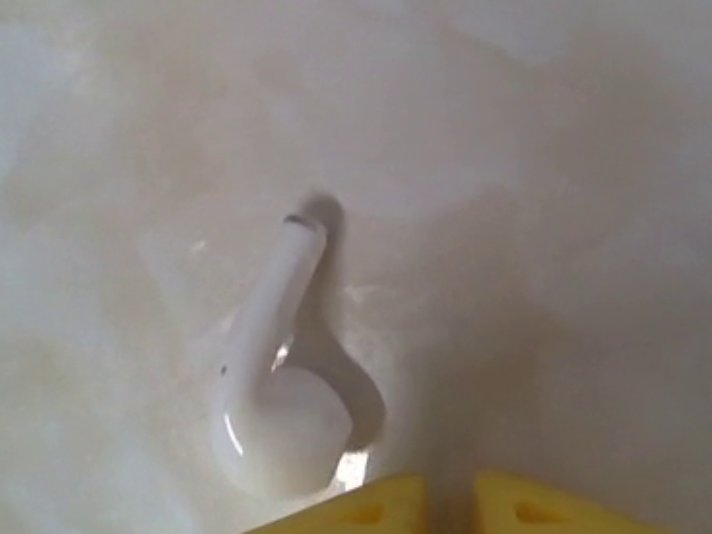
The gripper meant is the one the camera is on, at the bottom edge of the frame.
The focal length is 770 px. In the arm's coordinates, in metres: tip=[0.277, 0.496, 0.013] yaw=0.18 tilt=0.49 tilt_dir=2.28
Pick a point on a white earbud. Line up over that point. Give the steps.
White earbud: at (282, 433)
Where the gripper would land: (451, 509)
Error right in the image ~ -0.021 m
Error up in the image ~ 0.010 m
Image right, in the arm's axes = (cos(yaw), sin(yaw)) = (cos(0.18), sin(0.18)) = (0.984, 0.179)
Image up, in the arm's axes = (-sin(yaw), cos(yaw)) = (-0.179, 0.984)
Move = error right * image right + error up * image up = -0.021 * (0.984, 0.179) + 0.010 * (-0.179, 0.984) = (-0.022, 0.006) m
Target = tip + move = (0.277, 0.496) + (-0.022, 0.006) = (0.255, 0.502) m
Length of the move = sqrt((-0.022)**2 + 0.006**2) = 0.023 m
Lined up before the move (within 0.02 m)? 0.023 >= 0.02, so no
